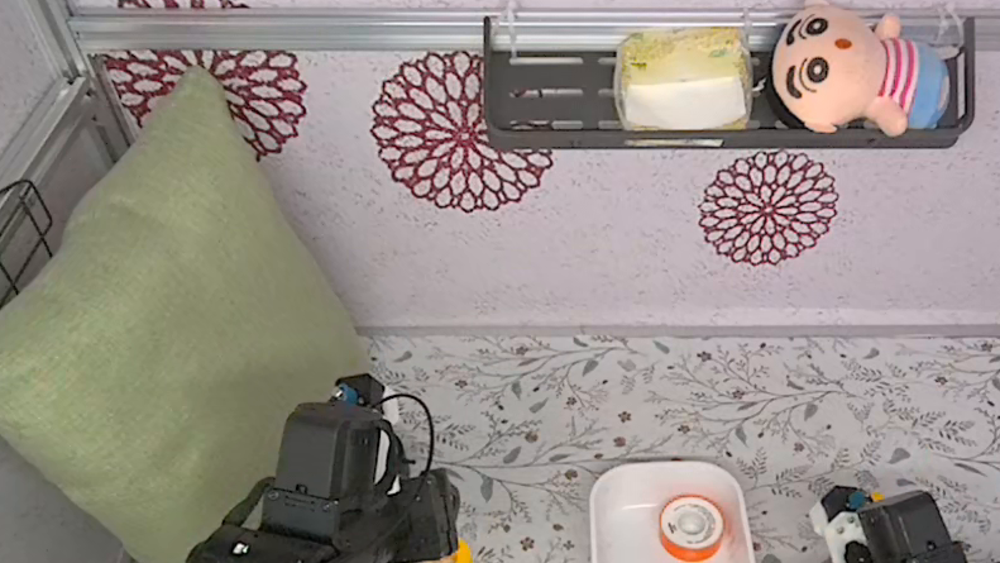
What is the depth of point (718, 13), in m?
0.95
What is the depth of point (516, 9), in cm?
93.1
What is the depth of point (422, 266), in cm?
120.5
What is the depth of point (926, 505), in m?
0.75
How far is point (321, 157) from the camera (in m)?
1.08
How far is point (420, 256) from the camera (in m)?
1.20
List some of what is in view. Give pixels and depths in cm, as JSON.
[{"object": "orange white tape roll", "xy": [690, 526], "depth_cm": 103.3}, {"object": "plush doll striped shirt", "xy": [832, 68], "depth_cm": 86.2}, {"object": "yellow green sponge pack", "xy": [665, 80], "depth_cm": 91.6}]
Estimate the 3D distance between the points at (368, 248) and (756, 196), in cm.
49.1
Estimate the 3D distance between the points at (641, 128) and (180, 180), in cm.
43.7
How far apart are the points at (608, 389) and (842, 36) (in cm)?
49.5
